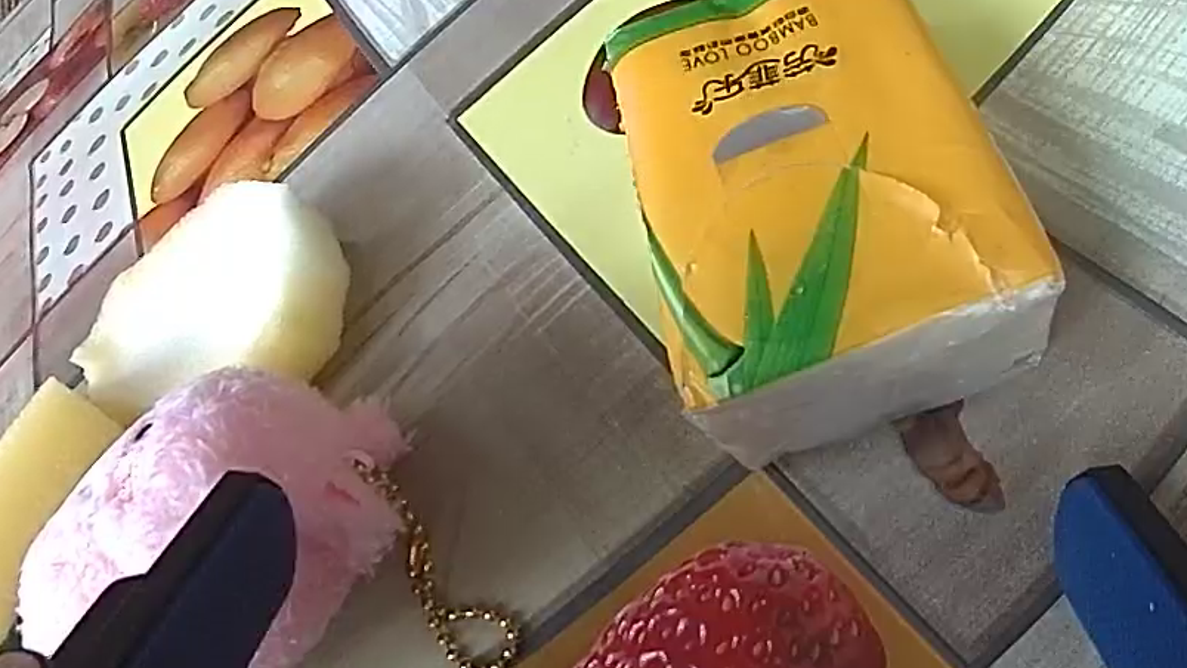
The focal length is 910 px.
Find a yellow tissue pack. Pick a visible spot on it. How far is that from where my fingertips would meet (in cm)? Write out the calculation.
Where the fingertips would meet: pixel (678, 463), depth: about 12.9 cm
Yellow tissue pack: pixel (850, 256), depth: about 11.1 cm
Forward = object depth - fingertip depth = 11.1 - 12.9 = -1.8 cm
Right of the fingertips: about 2.1 cm
Down from the fingertips: about -3.1 cm
Distance = sqrt(forward^2 + right^2 + down^2) = sqrt((-1.8)^2 + 2.1^2 + (-3.1)^2) = 4.2 cm
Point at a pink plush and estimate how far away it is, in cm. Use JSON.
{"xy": [226, 423], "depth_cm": 12.3}
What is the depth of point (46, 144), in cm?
34.0
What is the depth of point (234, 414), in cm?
12.4
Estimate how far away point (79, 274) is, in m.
0.262
